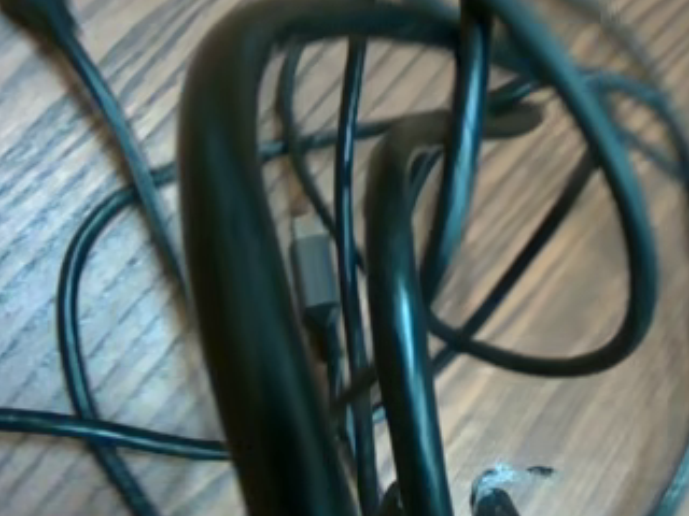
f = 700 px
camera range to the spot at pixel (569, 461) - 22 centimeters
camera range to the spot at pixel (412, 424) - 8 centimeters
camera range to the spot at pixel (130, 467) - 18 centimeters
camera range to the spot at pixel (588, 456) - 22 centimeters
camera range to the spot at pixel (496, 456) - 21 centimeters
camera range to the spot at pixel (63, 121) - 20 centimeters
